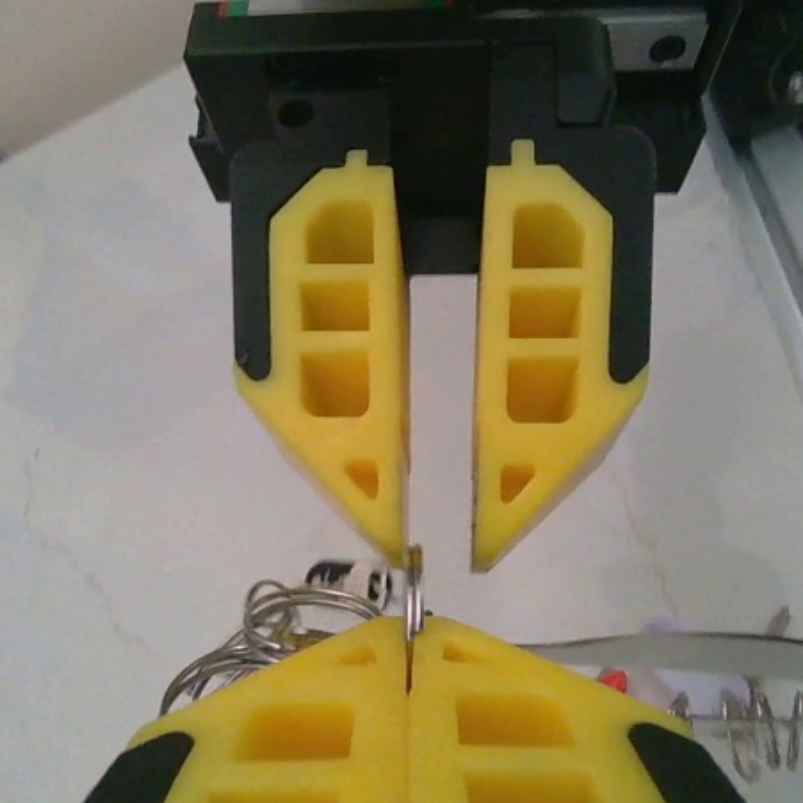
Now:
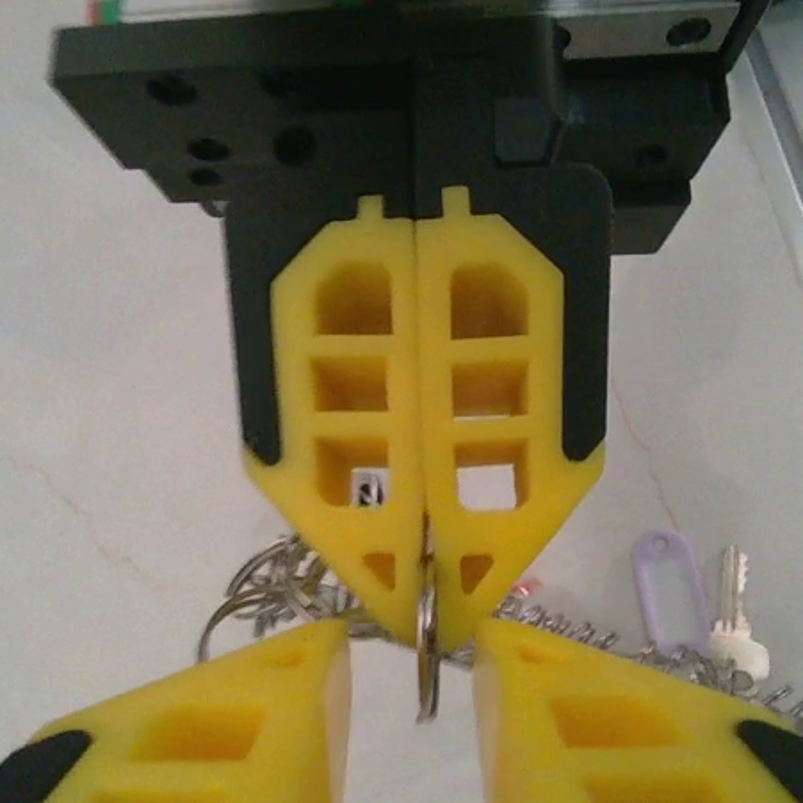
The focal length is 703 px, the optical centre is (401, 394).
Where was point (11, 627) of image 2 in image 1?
[22, 706]
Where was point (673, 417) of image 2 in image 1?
[677, 514]
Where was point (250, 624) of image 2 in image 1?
hidden
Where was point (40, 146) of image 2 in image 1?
[97, 249]
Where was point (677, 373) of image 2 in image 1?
[680, 470]
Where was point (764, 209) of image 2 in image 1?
[763, 316]
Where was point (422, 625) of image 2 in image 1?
moved
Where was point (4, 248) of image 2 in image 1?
[55, 339]
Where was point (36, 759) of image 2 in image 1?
on the gripper
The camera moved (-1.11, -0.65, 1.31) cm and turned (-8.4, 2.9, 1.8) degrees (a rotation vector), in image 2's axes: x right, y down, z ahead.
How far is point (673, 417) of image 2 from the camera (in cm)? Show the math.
In image 1: (677, 514)
Lens distortion: small
With the camera's turn undone = (677, 514) rotated by (8.4, -2.9, -1.8) degrees = (635, 401)
Disparity in x = 635 - 673 = -38 px
Pixels from centre = 635 - 401 = 234 px
Depth = (focal length * move right - pixels from centre * move ahead) / disparity = (703 * (-1.11) - 234 * 1.31) / (-38) = (-780.33 - 306.54) / (-38) = -1086.87 / (-38) = 28.6 cm
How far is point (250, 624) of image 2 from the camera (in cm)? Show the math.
In image 1: hidden, so can't triangulate
Estimated depth ≈ 33.7 cm
